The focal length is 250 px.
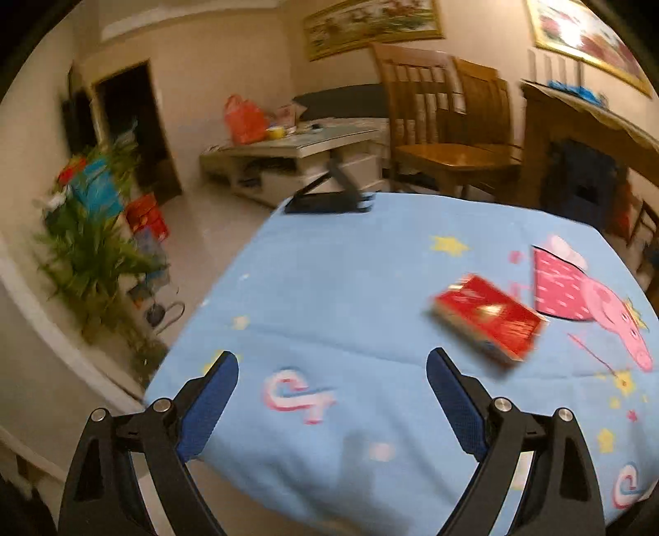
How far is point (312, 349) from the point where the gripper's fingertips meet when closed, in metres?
0.08

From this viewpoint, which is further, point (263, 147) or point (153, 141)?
point (153, 141)

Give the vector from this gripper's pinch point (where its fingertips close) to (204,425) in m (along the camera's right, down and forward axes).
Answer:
(-0.045, 0.015, -0.059)

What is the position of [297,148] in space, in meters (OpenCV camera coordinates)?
(-0.161, -0.652, 1.084)

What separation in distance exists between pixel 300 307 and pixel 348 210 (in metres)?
0.21

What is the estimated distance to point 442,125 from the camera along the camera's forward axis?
37.41 inches

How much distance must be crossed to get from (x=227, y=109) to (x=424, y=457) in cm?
206.4

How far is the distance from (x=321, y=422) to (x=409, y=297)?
14.0cm

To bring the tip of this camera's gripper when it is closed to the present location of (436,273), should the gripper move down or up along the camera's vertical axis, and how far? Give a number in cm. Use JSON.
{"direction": "up", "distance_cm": 4.6}

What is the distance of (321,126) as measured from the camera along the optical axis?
1.31 m

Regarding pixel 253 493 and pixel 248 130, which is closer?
pixel 253 493

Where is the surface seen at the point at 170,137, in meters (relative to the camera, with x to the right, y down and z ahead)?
(-1.888, -1.721, 2.154)

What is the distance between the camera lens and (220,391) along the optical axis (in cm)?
8.8

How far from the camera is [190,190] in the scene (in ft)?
8.64

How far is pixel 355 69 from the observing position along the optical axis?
83.16 inches

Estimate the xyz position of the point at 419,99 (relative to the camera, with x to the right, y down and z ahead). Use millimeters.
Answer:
(401, -842, 874)

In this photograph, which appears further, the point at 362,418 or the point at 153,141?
the point at 153,141

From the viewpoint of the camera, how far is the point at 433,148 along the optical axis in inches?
34.66

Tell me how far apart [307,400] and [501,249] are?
28.8 cm

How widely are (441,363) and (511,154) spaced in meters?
1.23

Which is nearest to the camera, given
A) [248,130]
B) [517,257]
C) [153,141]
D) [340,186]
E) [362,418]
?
[362,418]

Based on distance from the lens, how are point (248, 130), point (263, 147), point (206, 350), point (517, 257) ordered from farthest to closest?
point (248, 130), point (263, 147), point (517, 257), point (206, 350)

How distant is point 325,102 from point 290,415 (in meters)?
3.27

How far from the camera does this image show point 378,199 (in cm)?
41.6

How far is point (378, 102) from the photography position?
82.27 inches

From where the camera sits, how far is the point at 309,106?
104.82 inches

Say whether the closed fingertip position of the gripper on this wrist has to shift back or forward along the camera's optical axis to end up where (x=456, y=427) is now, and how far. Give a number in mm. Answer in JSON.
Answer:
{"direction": "back", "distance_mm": 57}
